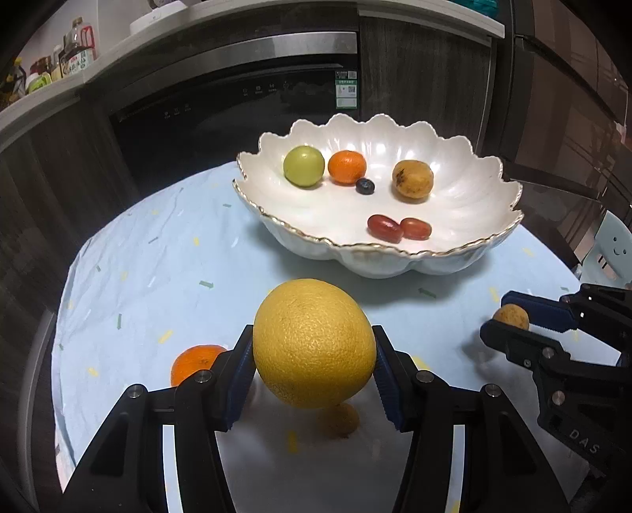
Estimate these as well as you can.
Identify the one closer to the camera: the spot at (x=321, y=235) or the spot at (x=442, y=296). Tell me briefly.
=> The spot at (x=442, y=296).
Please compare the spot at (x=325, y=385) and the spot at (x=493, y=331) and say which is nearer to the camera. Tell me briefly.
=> The spot at (x=325, y=385) is nearer.
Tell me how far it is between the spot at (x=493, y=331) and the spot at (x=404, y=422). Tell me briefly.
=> Looks like 8.8 cm.
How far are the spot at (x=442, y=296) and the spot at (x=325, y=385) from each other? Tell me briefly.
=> Somewhere around 13.9 cm.
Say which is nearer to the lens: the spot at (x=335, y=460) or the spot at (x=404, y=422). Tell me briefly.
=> The spot at (x=404, y=422) is closer.
